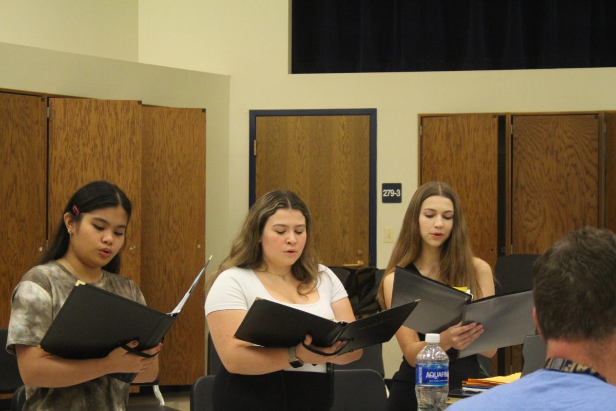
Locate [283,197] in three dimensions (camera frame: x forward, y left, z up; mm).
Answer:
(2529, 85, 28)

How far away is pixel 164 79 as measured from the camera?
6.00m

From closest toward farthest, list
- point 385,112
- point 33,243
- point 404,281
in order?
1. point 404,281
2. point 33,243
3. point 385,112

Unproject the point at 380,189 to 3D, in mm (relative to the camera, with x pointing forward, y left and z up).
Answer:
(6305, -628, 140)

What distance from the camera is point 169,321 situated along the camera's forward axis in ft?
6.80

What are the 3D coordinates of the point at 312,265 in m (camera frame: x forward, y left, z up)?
(2.58, -0.02, -0.21)

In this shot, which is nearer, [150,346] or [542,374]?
[542,374]

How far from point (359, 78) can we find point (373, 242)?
1418mm

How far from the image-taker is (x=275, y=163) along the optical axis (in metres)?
6.37

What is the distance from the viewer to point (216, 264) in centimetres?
619

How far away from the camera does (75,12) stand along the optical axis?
20.3 ft

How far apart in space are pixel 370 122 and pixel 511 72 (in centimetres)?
124

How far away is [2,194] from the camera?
5082 mm

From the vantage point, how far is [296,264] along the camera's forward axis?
8.41 ft

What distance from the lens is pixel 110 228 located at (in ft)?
7.39

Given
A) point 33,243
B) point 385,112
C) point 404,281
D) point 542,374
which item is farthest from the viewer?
point 385,112

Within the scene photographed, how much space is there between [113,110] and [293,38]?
7.43 ft

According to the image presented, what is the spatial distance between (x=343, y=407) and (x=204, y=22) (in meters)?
4.55

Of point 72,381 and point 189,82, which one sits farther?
point 189,82

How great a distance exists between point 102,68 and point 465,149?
2978 mm

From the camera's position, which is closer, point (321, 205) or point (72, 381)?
point (72, 381)

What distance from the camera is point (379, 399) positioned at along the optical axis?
287 centimetres

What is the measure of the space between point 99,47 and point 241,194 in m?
1.81
